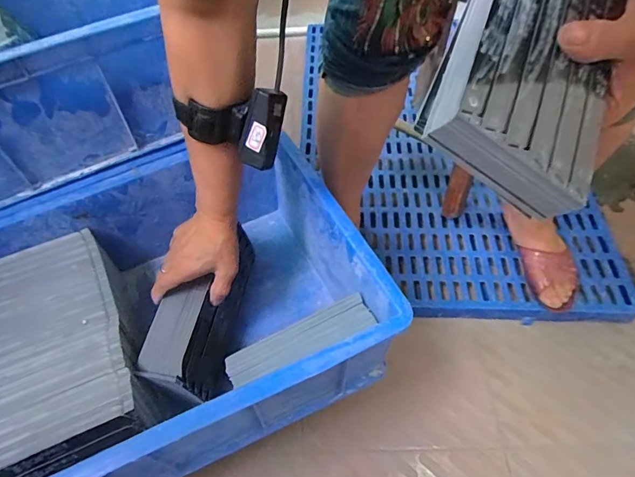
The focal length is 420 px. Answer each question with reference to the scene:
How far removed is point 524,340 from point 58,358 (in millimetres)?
735

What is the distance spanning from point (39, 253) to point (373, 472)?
568 millimetres

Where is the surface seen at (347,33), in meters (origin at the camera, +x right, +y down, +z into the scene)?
(0.030, -0.218, 0.469)

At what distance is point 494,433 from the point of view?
2.154 ft

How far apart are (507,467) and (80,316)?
2.093 feet

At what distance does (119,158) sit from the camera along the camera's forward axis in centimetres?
54.3

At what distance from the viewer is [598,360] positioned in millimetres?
744

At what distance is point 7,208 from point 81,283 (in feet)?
0.45

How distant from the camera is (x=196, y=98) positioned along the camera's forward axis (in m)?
0.38

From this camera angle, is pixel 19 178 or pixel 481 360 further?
pixel 481 360

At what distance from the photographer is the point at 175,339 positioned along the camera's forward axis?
0.47 meters

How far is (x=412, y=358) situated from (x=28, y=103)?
66.0 centimetres

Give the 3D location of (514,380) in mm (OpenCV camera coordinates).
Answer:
(330, 239, 714)

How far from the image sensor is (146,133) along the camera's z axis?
0.55 m

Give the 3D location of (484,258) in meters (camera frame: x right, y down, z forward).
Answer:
(0.314, 0.040, 0.820)

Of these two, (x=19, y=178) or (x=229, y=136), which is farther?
(x=19, y=178)

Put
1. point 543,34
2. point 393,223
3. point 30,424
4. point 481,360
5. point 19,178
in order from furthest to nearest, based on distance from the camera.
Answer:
point 393,223
point 481,360
point 19,178
point 30,424
point 543,34

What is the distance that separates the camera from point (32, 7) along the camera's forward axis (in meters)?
0.63

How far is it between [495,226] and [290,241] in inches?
17.37

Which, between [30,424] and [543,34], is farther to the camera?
[30,424]

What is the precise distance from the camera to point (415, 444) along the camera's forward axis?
25.07 inches

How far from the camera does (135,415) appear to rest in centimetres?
41.6

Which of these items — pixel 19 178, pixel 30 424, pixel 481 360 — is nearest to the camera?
pixel 30 424
